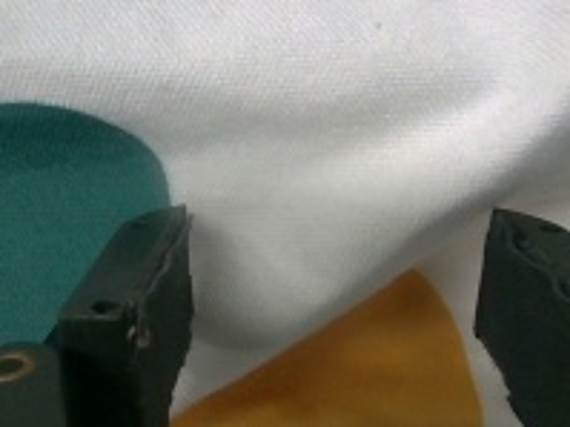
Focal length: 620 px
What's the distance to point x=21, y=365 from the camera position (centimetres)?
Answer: 6.9
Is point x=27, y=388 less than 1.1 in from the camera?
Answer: No.
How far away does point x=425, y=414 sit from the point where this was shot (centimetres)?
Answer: 14.8
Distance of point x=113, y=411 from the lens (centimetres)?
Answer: 7.4
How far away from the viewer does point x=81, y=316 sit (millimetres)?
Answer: 71
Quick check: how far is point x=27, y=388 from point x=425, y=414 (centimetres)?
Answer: 10.7
